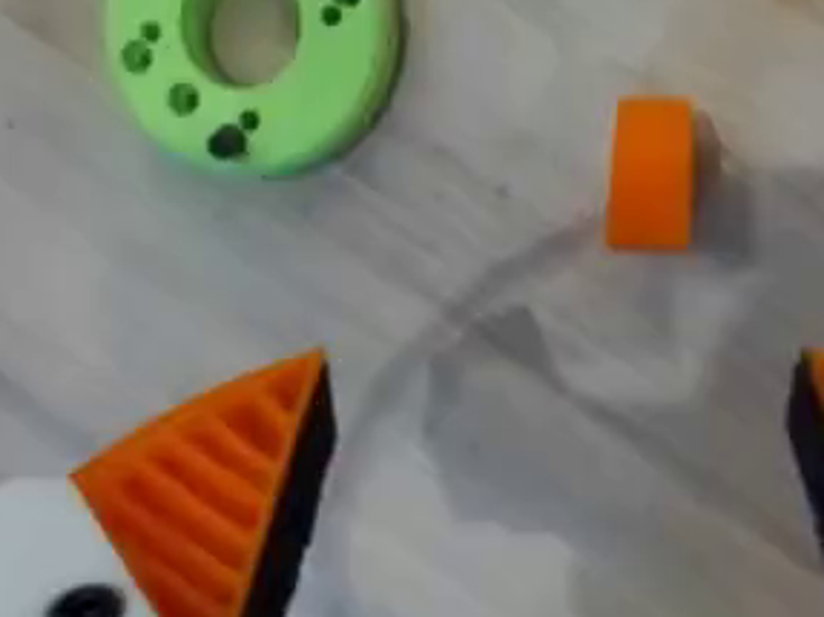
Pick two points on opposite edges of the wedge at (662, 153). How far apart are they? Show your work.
Actual size ≈ 4.1 cm
Edges: (655, 251), (667, 96)
Apparent size = √((667 - 655)² + (251 - 96)²) = 155 px
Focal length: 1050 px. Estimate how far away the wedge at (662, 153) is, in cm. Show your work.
Depth = focal length × actual size / apparent size = 1050 × 4.1 / 155 = 27.8 cm
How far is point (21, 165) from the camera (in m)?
0.35
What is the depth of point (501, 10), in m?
0.33
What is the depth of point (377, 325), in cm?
34.3
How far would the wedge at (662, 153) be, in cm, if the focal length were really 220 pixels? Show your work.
Depth = focal length × actual size / apparent size = 220 × 4.1 / 155 = 5.8 cm
